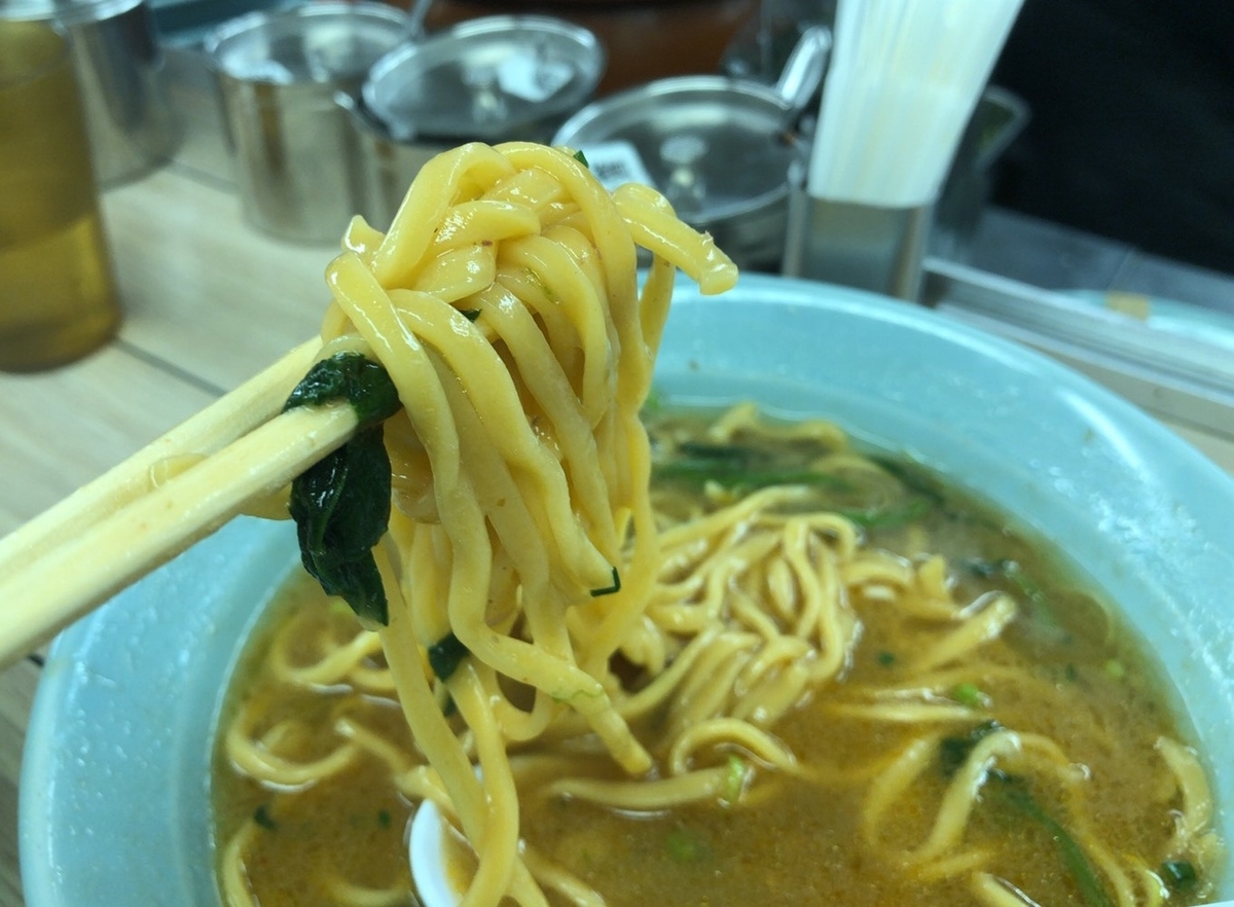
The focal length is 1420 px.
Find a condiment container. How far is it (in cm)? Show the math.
Pixel: (711, 147)
Edges: (553, 142), (807, 149)
Apparent size = sqrt((807 - 553)**2 + (149 - 142)**2) = 254 px
True size ~ 8.9 cm
Distance = focal length * true size / apparent size = 1420 * 8.9 / 254 = 49.8 cm
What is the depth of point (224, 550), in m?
0.365
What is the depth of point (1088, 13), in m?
0.587
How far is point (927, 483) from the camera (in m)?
0.409
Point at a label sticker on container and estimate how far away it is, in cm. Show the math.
Pixel: (616, 165)
Edges: (580, 149), (654, 183)
Apparent size = sqrt((654 - 580)**2 + (183 - 149)**2) = 81 px
True size ~ 2.8 cm
Distance = focal length * true size / apparent size = 1420 * 2.8 / 81 = 49.1 cm
